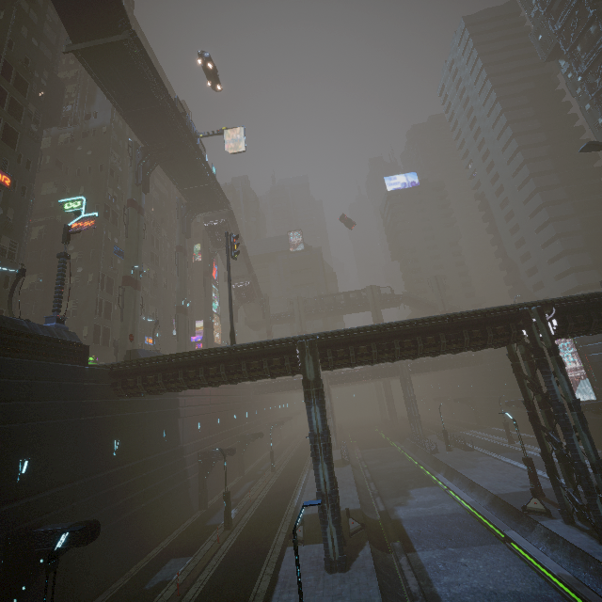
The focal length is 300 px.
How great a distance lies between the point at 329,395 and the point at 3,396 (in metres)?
43.7

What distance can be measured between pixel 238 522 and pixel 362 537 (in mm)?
10529

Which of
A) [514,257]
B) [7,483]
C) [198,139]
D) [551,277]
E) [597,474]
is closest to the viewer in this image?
[7,483]

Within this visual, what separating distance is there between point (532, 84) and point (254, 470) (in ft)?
277

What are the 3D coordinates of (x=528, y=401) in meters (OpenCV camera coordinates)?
(14.26, 6.29, 18.89)

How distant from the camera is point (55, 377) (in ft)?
50.5

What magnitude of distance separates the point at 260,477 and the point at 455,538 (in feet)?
79.8

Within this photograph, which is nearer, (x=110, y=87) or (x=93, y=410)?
(x=93, y=410)

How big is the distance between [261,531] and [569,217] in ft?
210

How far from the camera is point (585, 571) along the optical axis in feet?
45.9

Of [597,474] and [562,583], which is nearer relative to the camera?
[562,583]

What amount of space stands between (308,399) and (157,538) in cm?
1603

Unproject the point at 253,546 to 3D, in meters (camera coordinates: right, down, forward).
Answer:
(-3.07, 15.81, 19.42)

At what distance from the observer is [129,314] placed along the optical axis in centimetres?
2889

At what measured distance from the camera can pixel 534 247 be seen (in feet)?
177

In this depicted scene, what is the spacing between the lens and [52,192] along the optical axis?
39.1 meters

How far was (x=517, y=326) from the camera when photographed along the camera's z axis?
17.5 m

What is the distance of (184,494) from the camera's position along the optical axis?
85.8 feet

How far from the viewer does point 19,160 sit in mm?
27797

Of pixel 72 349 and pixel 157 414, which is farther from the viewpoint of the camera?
pixel 157 414

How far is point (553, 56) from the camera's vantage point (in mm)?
44000

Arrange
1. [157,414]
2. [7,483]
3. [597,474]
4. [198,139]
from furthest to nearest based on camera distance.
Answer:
[198,139]
[157,414]
[597,474]
[7,483]

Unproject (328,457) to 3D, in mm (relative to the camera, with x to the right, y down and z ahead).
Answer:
(1559, 8797, 16906)
